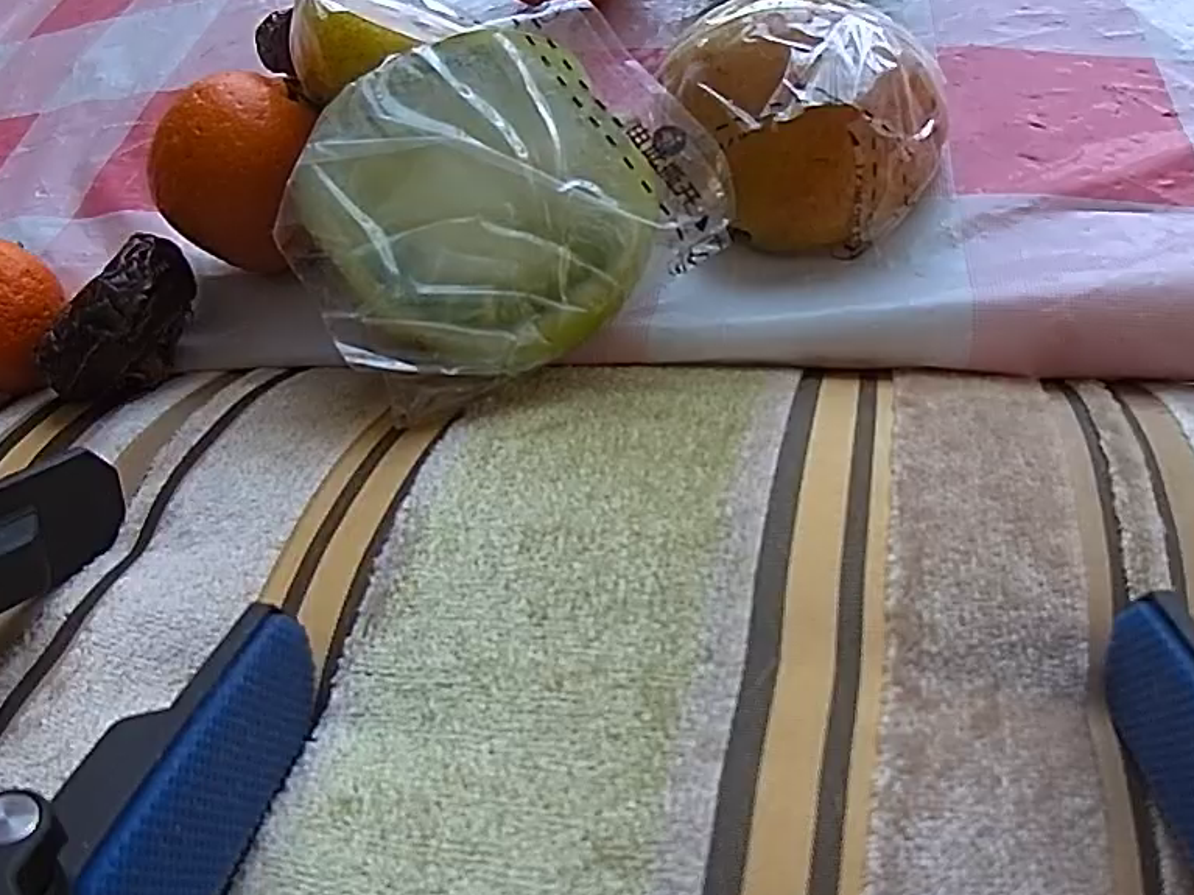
[request] From the camera's view, which side of the wrapped brown-orange fruit @ x=810, y=117 should you push, left or right, to slide it toward the wrapped green fruit @ x=475, y=226?
[reply] right
[request] If a detector's box for the wrapped green fruit @ x=475, y=226 landed squarely on the wrapped brown-orange fruit @ x=810, y=117, is the box displaced to the left or right of where it belongs?
[reply] right
